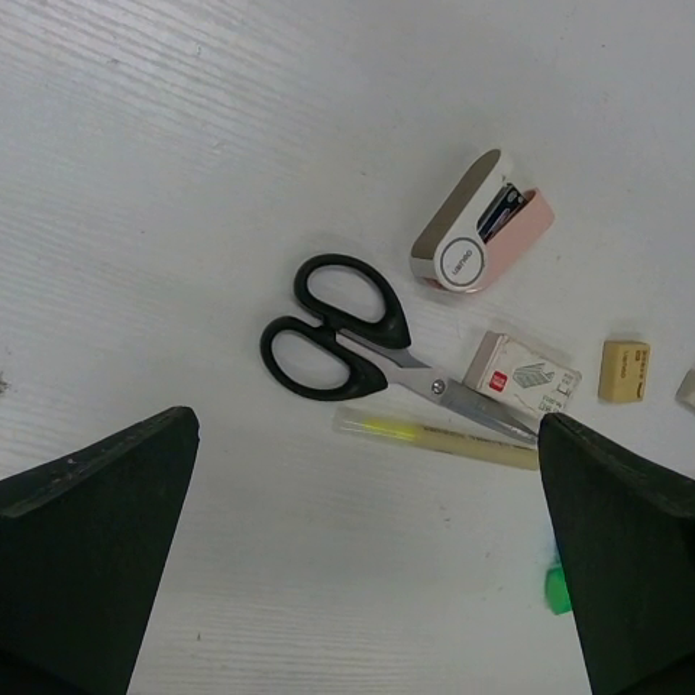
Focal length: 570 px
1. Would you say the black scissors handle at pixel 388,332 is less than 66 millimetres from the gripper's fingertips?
no
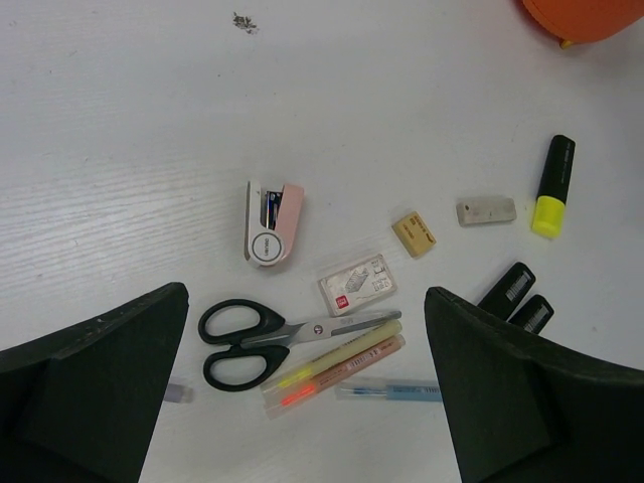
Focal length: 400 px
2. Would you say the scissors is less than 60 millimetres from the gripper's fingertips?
no
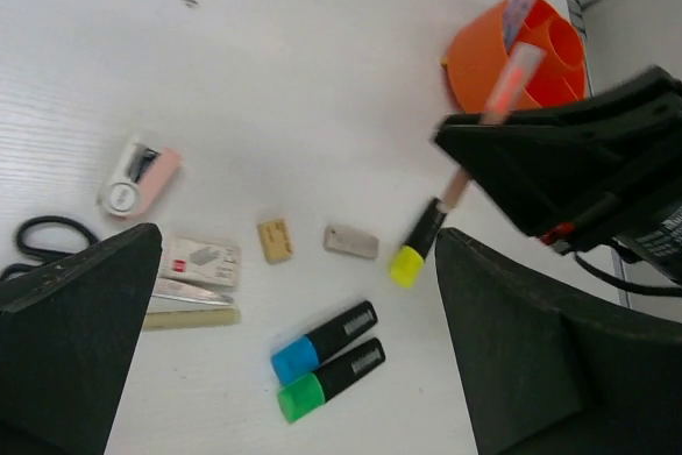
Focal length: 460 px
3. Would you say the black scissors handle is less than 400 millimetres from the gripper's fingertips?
yes
